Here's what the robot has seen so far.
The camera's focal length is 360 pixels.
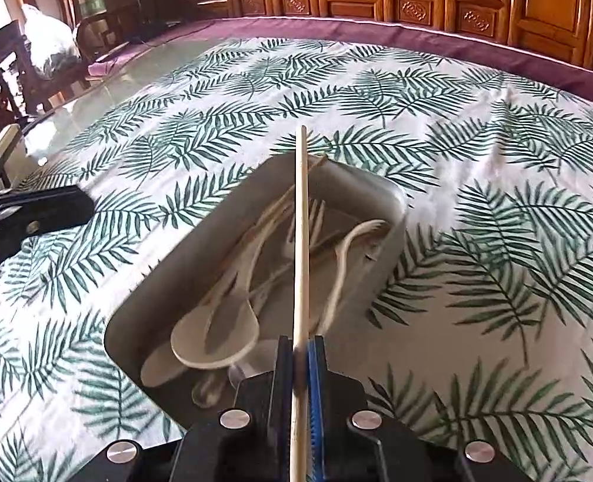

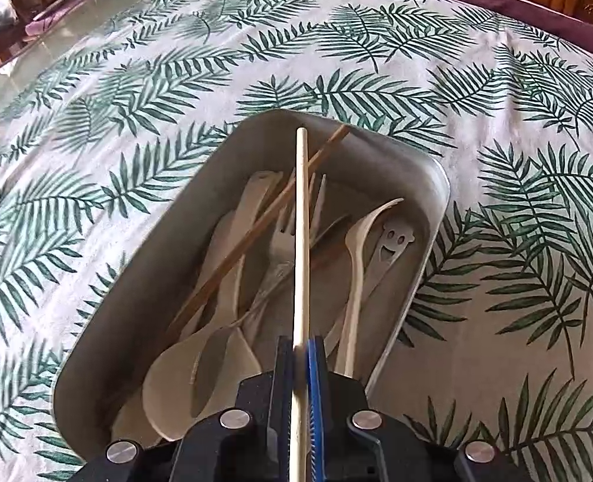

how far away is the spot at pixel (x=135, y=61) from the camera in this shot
0.372 meters

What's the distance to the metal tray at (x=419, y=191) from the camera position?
0.192 meters

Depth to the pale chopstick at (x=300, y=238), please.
0.150 meters

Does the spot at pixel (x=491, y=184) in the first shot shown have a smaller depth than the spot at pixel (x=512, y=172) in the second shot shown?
no

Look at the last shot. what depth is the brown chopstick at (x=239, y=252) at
0.188 meters

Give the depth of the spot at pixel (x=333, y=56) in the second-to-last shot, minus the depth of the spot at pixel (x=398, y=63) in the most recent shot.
0.256 meters

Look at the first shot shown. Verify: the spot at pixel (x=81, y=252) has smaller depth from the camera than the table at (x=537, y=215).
no

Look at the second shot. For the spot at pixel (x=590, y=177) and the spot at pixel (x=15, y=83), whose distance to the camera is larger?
the spot at pixel (x=15, y=83)

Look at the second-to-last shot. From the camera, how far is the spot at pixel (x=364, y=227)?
0.268 meters

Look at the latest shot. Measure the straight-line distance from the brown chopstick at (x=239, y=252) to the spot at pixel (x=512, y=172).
0.207 meters

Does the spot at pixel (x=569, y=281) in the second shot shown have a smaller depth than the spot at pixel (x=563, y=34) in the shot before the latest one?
yes

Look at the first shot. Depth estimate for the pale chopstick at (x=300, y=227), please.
0.153 meters

